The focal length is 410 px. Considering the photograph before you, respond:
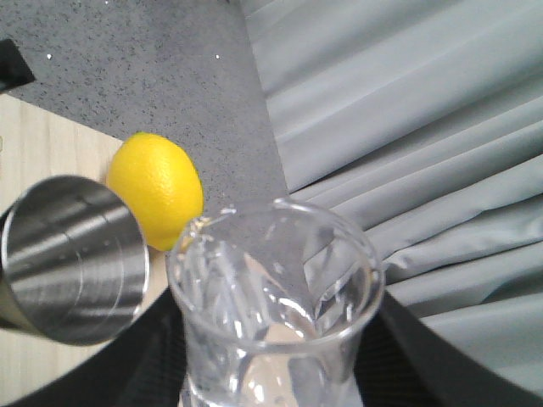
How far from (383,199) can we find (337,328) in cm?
52.5

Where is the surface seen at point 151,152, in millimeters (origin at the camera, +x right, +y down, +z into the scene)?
(-86, -30, 292)

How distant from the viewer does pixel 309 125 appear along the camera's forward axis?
697mm

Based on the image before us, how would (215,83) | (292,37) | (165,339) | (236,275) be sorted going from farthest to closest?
(292,37) > (215,83) > (236,275) > (165,339)

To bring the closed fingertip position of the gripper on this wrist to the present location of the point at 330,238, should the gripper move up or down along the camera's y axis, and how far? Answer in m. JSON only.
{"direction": "up", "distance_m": 0.020}

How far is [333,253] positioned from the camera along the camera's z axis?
0.374 ft

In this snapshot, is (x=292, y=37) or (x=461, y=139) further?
(x=292, y=37)

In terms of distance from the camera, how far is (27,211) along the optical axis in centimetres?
10.6

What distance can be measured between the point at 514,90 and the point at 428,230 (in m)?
0.23

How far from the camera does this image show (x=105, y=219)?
12.4 centimetres

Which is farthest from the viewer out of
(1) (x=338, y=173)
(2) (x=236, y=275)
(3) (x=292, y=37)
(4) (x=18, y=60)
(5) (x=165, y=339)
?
(3) (x=292, y=37)

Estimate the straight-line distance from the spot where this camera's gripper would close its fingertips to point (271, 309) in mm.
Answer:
18

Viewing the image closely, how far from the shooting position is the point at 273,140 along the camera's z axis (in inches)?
28.13

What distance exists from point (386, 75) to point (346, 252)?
0.61 metres

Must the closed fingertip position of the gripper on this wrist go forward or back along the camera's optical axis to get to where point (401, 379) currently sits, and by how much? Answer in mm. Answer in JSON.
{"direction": "back", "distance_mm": 41}

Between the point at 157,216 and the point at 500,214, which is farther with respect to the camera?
the point at 500,214

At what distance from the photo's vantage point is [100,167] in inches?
12.50

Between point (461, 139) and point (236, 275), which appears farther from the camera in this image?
point (461, 139)

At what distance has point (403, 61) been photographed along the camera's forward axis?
2.177ft

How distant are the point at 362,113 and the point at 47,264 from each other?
0.58m

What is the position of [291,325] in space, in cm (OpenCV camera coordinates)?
(0.5, 4.2, 13.5)

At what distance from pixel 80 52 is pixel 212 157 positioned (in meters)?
0.19

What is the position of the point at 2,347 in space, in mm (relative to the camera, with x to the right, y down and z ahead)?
(-140, 79, 215)

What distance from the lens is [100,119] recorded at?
366 mm

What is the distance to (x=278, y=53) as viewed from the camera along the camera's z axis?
761 mm

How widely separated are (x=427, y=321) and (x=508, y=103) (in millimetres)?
315

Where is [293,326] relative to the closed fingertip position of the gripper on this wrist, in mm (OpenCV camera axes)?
(5, 11, 18)
